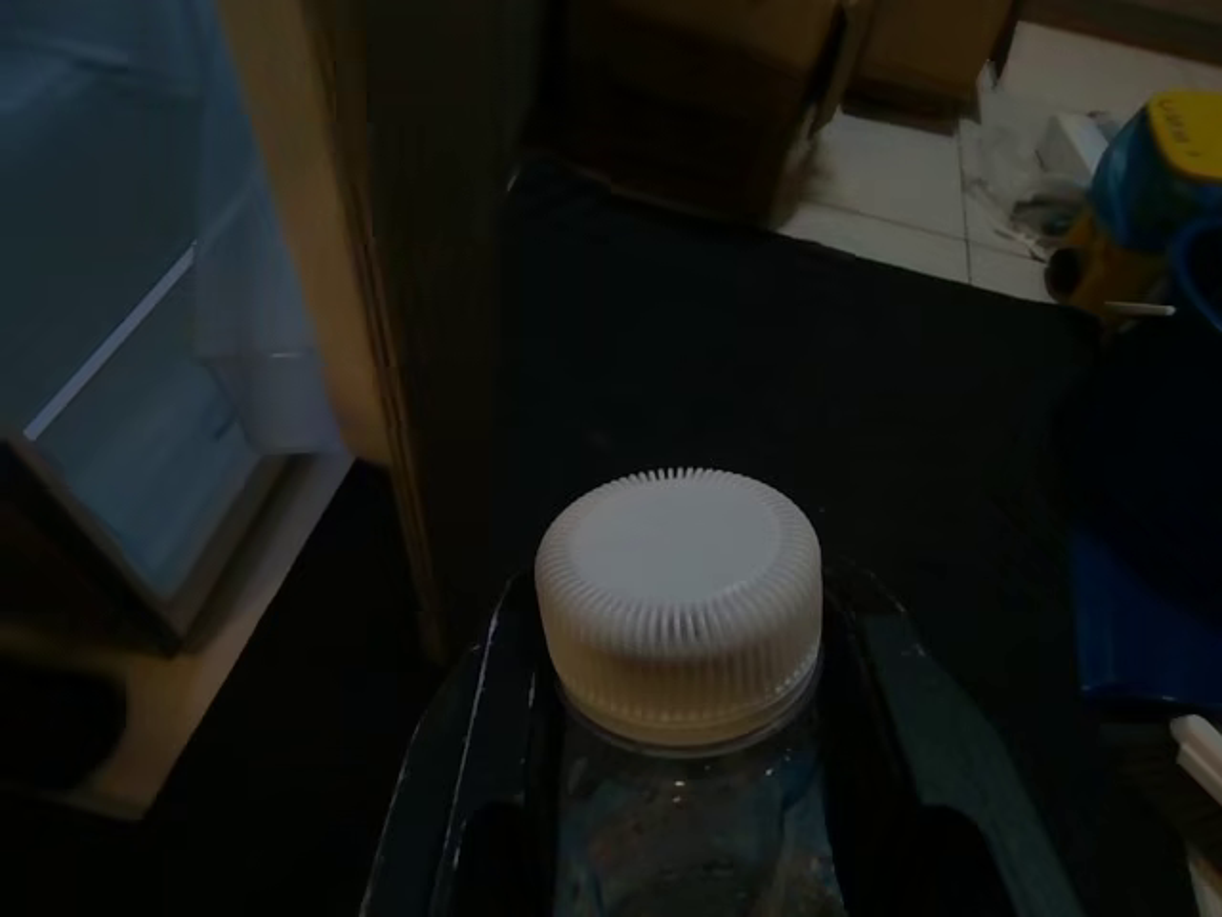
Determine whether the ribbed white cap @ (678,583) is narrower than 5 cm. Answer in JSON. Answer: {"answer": true}
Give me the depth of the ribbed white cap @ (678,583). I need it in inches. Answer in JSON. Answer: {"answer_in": 3}
